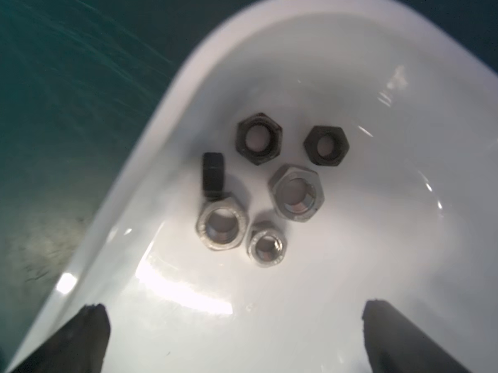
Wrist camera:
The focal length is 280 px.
### What gripper opening do I need for the black nut at 265,153? Tell me briefly.
About 2.2 cm, judging by the image.

### Give me the depth of the black nut at 265,153. Tell me briefly.
Roughly 13.2 cm from the viewpoint.

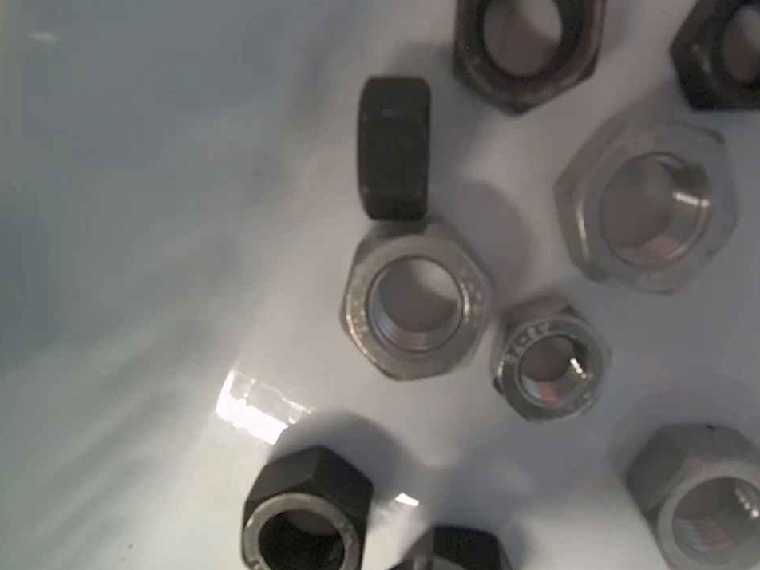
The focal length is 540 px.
### What gripper opening do I need for the dull black nut at 397,96? Tell me briefly.
About 1.1 cm, judging by the image.

### Give me the depth of the dull black nut at 397,96. Tell me briefly.
Roughly 7.7 cm from the viewpoint.

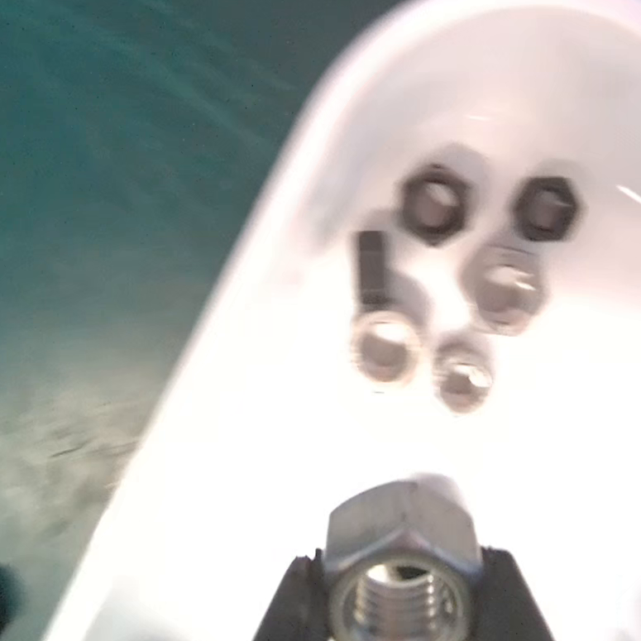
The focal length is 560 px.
### Give me the depth of the black nut at 545,202. Tell me briefly.
Roughly 16.5 cm from the viewpoint.

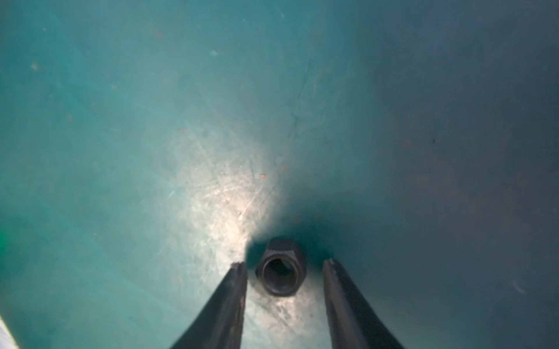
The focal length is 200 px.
### Give me the depth of the black nut at 282,265. Tell me briefly.
Roughly 9.5 cm from the viewpoint.

